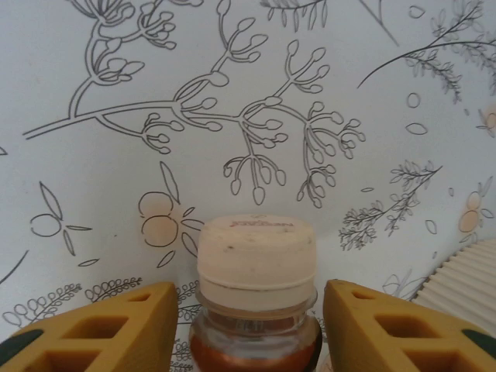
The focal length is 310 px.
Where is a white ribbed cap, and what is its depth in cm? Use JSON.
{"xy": [257, 259], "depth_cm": 7.5}
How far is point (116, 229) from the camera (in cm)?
8.6
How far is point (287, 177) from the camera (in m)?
0.103
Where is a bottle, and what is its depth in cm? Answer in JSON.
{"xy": [252, 325], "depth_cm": 7.7}
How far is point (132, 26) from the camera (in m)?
0.077
